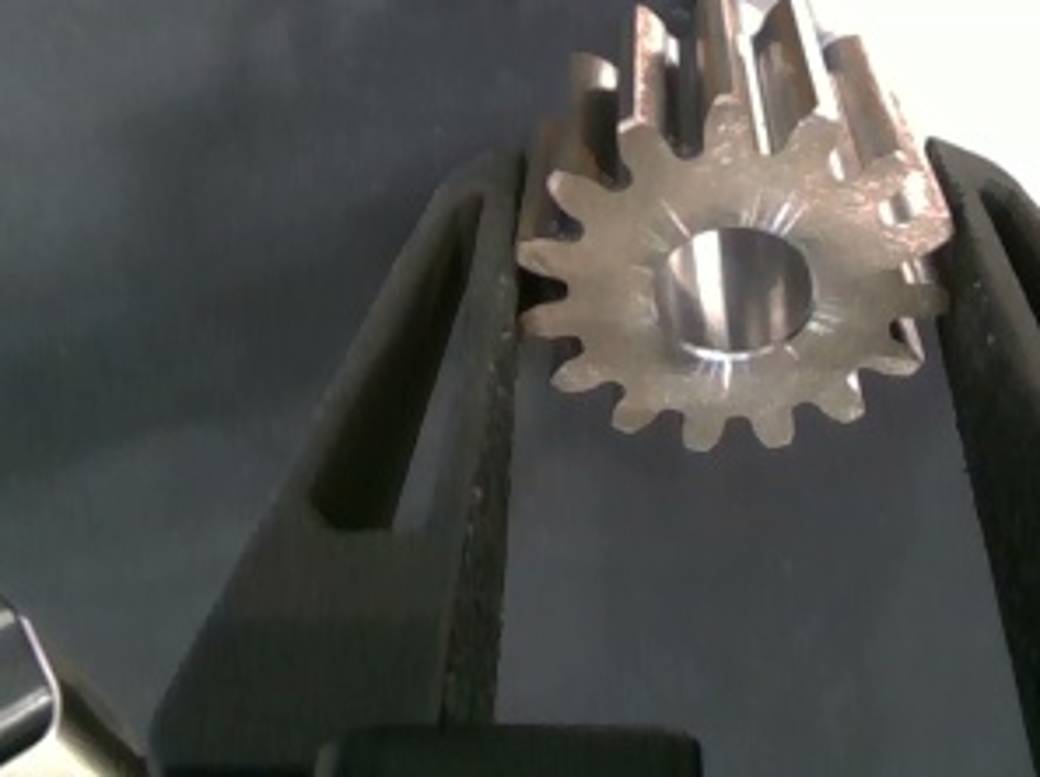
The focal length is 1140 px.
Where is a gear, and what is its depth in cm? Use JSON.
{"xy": [733, 215], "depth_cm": 10.2}
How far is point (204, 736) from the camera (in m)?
0.065
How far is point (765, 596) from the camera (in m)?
0.234
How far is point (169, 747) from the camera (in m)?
0.065
